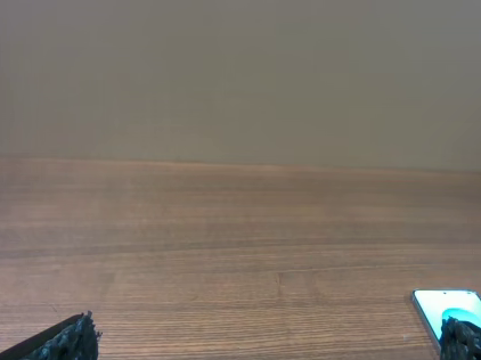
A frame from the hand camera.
If we only count the gripper's forward direction, how far is the phone from the fingertips in centimeters? Roughly is fine.
21 cm
What side-to-side motion aligns the claw with the phone in centimeters? Roughly is fine.
right: 16 cm
